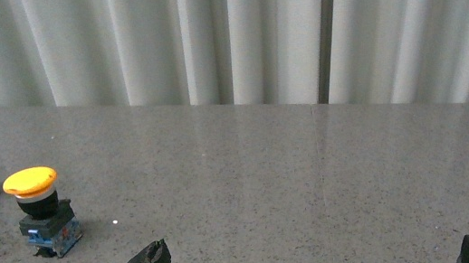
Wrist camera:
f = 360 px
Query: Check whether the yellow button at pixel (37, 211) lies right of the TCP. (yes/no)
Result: No
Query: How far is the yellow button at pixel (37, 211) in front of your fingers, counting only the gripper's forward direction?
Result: 0.167 m
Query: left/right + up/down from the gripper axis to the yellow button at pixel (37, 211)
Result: Left by 0.209 m / down by 0.113 m
